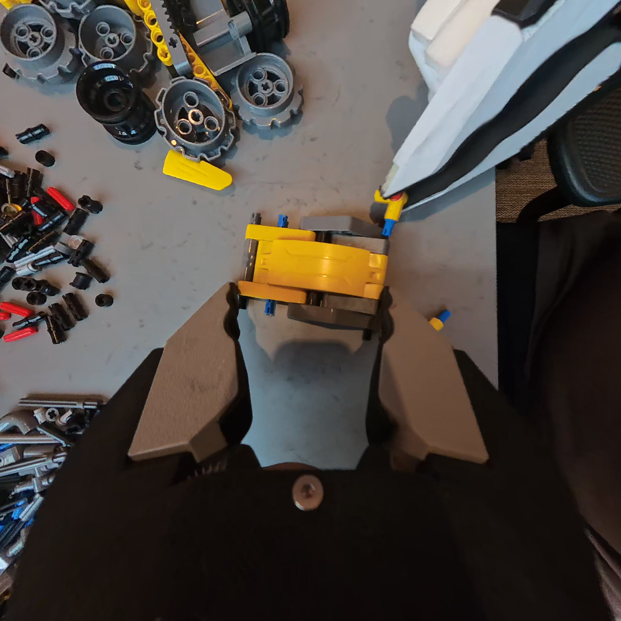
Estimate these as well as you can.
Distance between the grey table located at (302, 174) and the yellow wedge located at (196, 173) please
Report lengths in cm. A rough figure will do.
Around 6 centimetres.
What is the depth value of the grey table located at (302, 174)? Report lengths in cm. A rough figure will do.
15 centimetres from the camera.
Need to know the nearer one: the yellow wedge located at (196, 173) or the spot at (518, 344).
It looks like the yellow wedge located at (196, 173) is nearer.
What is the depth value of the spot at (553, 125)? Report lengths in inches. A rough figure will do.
Somewhere near 5 inches.
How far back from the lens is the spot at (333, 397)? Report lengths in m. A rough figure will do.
It's roughly 0.15 metres from the lens.
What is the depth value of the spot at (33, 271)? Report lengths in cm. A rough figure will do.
It's roughly 15 centimetres from the lens.
